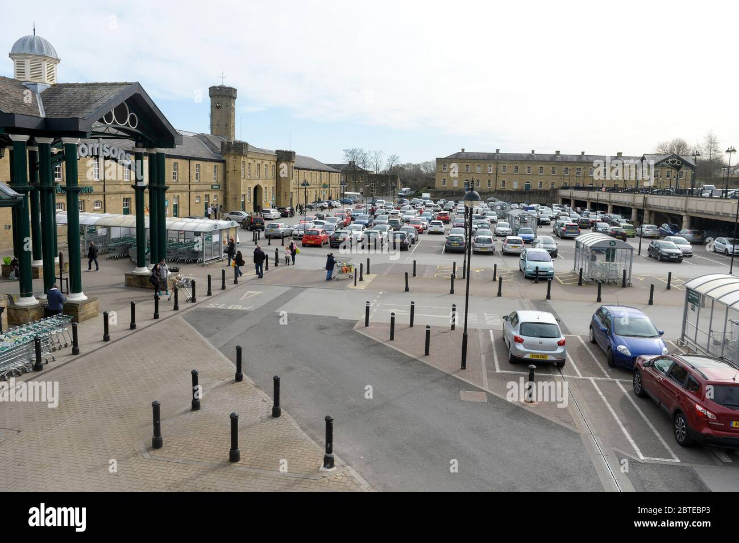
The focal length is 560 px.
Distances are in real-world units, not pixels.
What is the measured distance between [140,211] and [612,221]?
5089cm

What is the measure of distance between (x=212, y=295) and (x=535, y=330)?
12844 mm

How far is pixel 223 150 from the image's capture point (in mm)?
59594

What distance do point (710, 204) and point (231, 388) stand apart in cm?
4373

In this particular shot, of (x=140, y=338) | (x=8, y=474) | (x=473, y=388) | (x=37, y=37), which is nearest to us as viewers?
(x=8, y=474)

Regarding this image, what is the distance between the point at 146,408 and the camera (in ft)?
36.2

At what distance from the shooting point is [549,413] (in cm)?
1147

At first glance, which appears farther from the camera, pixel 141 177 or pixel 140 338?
pixel 141 177

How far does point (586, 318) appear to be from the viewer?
19672 millimetres

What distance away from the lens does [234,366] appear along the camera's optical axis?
13766 mm

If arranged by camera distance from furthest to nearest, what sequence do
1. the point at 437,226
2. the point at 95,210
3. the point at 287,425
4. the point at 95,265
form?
1. the point at 437,226
2. the point at 95,210
3. the point at 95,265
4. the point at 287,425

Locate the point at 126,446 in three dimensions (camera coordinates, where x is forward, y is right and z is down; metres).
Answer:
(9.48, -4.15, 2.98)

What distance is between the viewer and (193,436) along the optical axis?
9836 millimetres

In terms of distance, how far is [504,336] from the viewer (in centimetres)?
1616

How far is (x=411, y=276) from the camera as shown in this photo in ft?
90.9

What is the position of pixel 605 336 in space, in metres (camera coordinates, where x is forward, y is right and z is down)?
(15.03, 6.40, 1.77)

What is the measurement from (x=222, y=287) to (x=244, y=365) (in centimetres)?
984

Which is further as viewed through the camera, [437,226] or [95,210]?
[437,226]

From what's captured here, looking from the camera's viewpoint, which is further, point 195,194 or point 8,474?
point 195,194

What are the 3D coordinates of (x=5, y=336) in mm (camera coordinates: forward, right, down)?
(13219, -8671, 1543)

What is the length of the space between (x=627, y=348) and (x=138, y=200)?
18337 mm

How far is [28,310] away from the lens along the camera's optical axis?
16.4m
